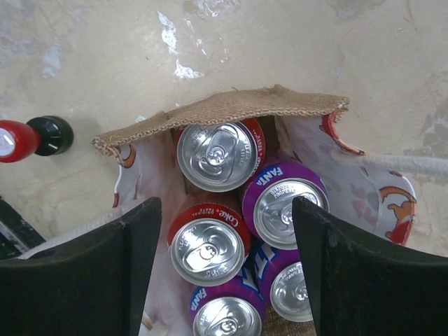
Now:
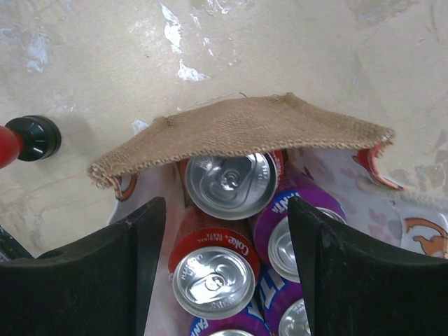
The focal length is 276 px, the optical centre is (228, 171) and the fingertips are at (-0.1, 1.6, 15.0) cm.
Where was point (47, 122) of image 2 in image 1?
[61, 121]
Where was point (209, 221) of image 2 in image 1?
[202, 198]
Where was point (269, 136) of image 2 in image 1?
[242, 109]
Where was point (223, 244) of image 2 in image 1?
[214, 216]
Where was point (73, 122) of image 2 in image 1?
[83, 120]
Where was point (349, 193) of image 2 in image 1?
[331, 171]
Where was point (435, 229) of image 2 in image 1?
[404, 195]
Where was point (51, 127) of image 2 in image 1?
[64, 125]
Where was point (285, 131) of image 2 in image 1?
[257, 105]
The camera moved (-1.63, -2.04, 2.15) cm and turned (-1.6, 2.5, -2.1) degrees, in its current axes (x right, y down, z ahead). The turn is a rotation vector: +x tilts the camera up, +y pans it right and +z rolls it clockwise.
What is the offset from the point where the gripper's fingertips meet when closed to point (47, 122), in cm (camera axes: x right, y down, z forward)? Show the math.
Match in image 1: (61, 121)
Lens distortion: small
Without the rotation = (61, 121) rotated by (1.6, -2.5, 2.1) degrees = (45, 105)
Disparity in y = 105 - 122 = -17 px
Pixels from centre = 105 - 171 = -66 px
Depth = (focal length * move down - pixels from centre * move ahead) / disparity = (276 * (-2.04) - (-66) * 2.15) / (-17) = (-563.04 - (-141.9)) / (-17) = -421.14 / (-17) = 24.8 cm
Right of the camera ≈ -16.5 cm
Down from the camera ≈ -4.5 cm
Offset = (right, down, depth) - fingertips = (-16.5, -4.5, 24.8) - (-0.1, 1.6, 15.0) = (-16.4, -6.1, 9.8) cm
Between the fingers? no
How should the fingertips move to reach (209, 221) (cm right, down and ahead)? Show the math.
Match in image 1: (202, 198)
Lens distortion: small
Without the rotation = (202, 198) rotated by (1.6, -2.5, 2.1) degrees = (189, 189)
Disparity in y = 189 - 221 = -32 px
Pixels from centre = 189 - 171 = 18 px
Depth = (focal length * move down - pixels from centre * move ahead) / disparity = (276 * (-2.04) - 18 * 2.15) / (-32) = (-563.04 - 38.7) / (-32) = -601.74 / (-32) = 18.8 cm
Right of the camera = (x - centre x) * depth / focal length = (209 - 228) * 18.8 / 276 = -1.3 cm
Down from the camera = (y - centre y) * depth / focal length = (221 - 171) * 18.8 / 276 = 3.4 cm
Offset = (right, down, depth) - fingertips = (-1.3, 3.4, 18.8) - (-0.1, 1.6, 15.0) = (-1.2, 1.8, 3.8) cm
Between the fingers? no
